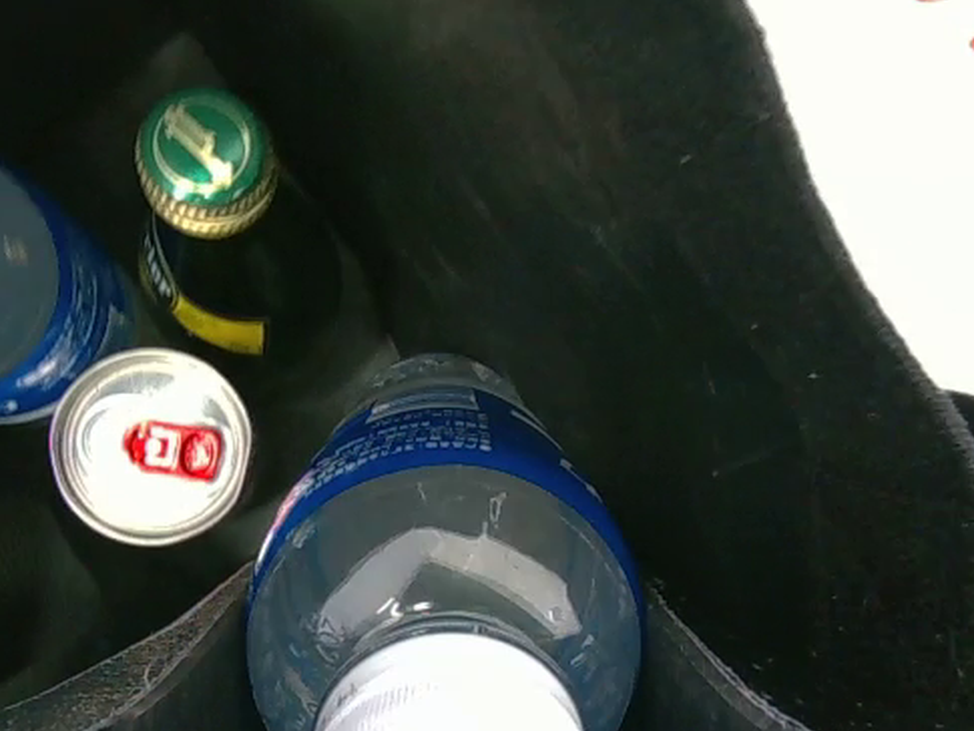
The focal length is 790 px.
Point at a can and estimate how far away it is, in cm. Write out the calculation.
Location: (151, 432)
Edge pixels: (51, 447), (254, 447)
Size in the image = 254 − 51 = 203 px
Actual size ≈ 5.2 cm
Distance from the camera = focal length × actual size ÷ size in the image = 790 × 5.2 ÷ 203 = 20.2 cm
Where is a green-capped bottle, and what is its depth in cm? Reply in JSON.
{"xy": [241, 262], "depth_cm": 19.9}
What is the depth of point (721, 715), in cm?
8.4
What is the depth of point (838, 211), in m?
0.288
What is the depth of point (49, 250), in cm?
17.7
